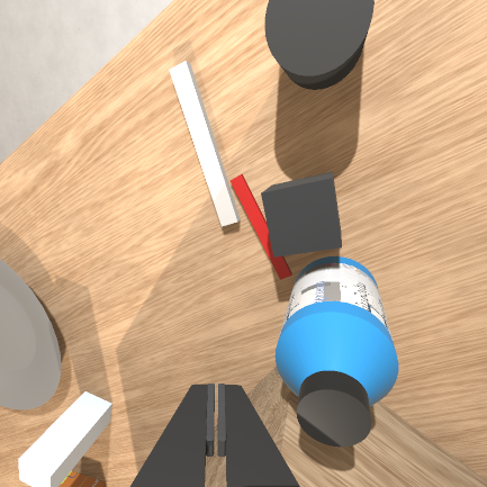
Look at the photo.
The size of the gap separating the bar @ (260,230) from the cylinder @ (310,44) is 6.6 cm.
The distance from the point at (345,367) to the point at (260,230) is 12.8 cm.
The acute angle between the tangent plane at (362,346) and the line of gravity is 34°.
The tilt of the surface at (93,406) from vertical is 0°.
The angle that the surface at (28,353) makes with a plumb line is 89°.
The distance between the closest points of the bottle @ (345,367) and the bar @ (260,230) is 0.4 cm.
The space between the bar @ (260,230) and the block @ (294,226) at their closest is 0.5 cm.
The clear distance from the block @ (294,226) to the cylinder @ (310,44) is 5.1 cm.
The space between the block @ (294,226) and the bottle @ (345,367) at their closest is 1.8 cm.
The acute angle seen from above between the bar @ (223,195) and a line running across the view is 72°.
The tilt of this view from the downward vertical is 21°.
